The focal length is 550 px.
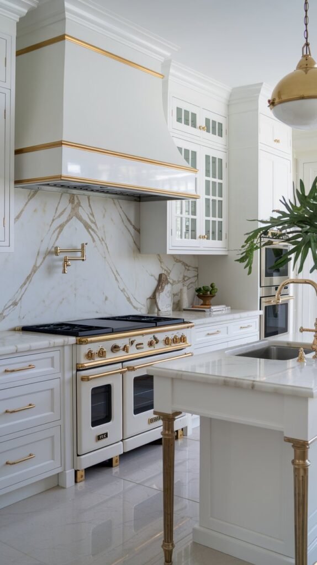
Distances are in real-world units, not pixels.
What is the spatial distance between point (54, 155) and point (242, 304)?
2.64 meters

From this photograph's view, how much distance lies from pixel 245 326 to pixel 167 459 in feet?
9.13

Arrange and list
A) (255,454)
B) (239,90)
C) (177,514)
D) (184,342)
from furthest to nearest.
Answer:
(239,90), (184,342), (177,514), (255,454)

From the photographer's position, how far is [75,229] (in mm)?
4133

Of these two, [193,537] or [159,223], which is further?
[159,223]

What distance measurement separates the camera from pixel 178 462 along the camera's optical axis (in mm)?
3748

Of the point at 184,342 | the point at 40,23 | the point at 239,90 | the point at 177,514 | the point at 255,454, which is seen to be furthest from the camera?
the point at 239,90

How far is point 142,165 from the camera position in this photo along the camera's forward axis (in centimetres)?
389

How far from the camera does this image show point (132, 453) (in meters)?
3.94

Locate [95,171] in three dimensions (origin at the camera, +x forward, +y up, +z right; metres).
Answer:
(3.52, 0.71, -0.40)

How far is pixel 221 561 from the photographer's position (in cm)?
249

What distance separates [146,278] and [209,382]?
2.72 meters

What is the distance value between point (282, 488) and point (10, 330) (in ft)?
6.79

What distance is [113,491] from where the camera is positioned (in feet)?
10.8

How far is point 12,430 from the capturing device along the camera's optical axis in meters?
3.03

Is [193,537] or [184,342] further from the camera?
[184,342]

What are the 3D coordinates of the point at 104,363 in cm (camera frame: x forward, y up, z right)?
(354, -52, -34)

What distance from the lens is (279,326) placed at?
566cm

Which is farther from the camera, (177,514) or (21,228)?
(21,228)

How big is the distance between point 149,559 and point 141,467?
3.80 feet

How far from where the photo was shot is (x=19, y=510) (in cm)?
305

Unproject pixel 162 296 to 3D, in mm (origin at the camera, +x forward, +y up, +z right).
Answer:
(4945, -126, 37)

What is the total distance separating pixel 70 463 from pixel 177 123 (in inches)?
113
